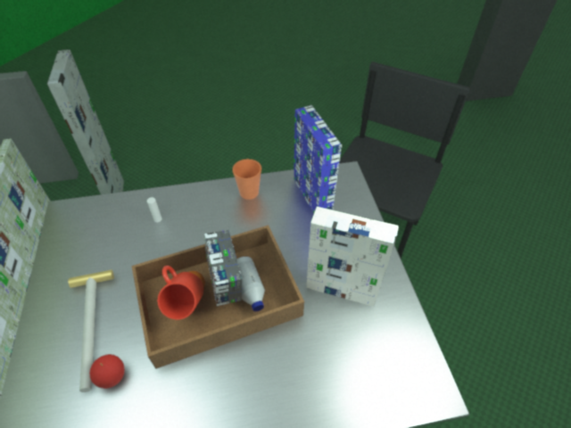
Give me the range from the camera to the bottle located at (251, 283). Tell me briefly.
The bottle located at (251, 283) sits 3.5 feet from the camera.
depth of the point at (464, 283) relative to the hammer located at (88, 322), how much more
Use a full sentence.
The front-to-back separation from the hammer located at (88, 322) back to the point at (464, 283) is 3.4 feet.
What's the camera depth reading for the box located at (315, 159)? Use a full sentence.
The box located at (315, 159) is at a depth of 3.8 feet.
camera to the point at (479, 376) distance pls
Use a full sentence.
Looking through the camera, the point at (479, 376) is about 5.8 feet away.
